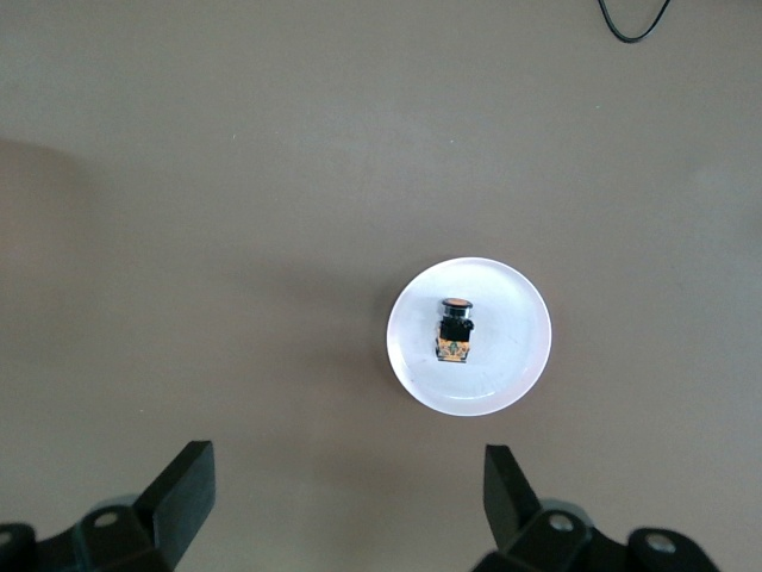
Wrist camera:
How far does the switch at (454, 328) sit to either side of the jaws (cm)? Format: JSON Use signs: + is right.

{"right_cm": 9.0}

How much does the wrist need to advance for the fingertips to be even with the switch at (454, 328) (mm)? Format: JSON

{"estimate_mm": 337}

